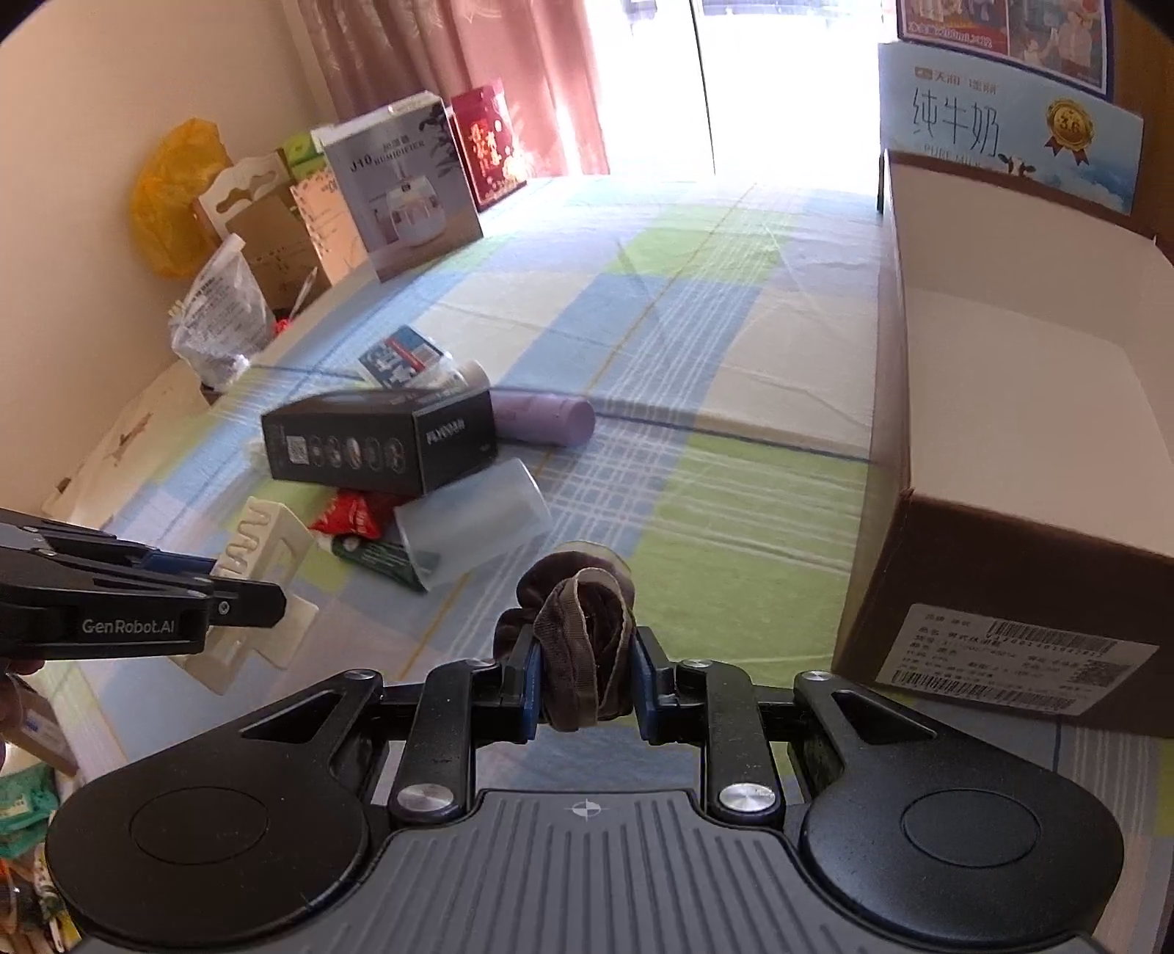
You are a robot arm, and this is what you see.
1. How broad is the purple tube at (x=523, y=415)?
2.9 centimetres
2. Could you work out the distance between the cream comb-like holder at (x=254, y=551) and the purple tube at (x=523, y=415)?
17.5 centimetres
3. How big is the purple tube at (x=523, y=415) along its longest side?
6.3 centimetres
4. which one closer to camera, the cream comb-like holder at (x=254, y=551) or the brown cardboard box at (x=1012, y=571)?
The brown cardboard box
